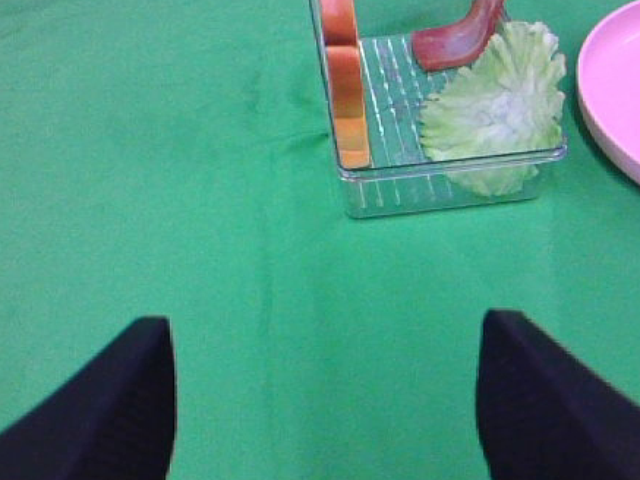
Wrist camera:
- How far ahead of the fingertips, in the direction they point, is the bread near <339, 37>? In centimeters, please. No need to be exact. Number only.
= 28
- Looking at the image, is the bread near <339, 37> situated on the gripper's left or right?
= right
